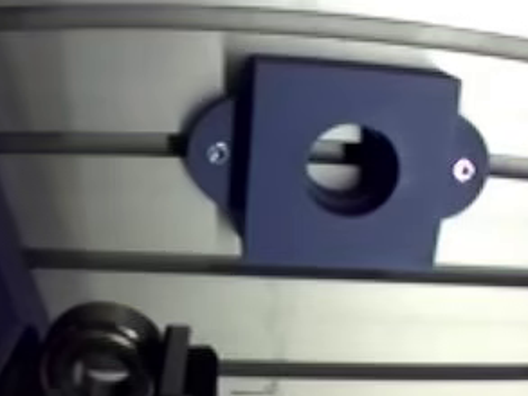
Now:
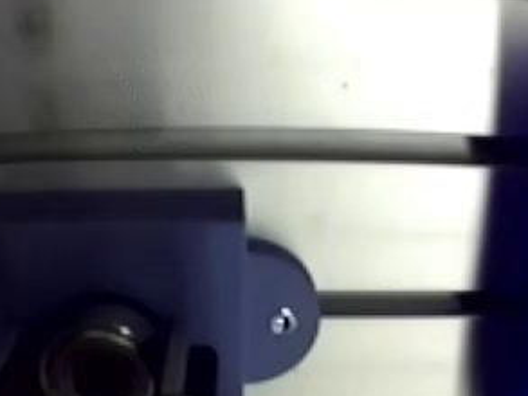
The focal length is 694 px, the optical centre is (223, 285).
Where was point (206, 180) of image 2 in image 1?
[417, 62]
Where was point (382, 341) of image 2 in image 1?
[520, 198]
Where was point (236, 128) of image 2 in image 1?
[440, 26]
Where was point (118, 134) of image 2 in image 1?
[352, 22]
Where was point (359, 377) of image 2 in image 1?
[502, 227]
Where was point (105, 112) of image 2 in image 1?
[351, 2]
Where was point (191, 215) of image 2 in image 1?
[421, 74]
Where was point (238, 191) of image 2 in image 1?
[439, 70]
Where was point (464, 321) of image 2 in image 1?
out of view
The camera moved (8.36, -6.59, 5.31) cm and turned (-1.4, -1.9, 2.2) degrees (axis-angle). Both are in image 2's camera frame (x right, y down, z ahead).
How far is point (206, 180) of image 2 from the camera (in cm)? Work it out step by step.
Match in image 1: (417, 62)
Lens distortion: too large to triangulate
Estimated depth ≈ 19.2 cm
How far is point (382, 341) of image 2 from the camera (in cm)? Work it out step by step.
Match in image 1: (520, 198)
Lens distortion: too large to triangulate
Estimated depth ≈ 21.5 cm
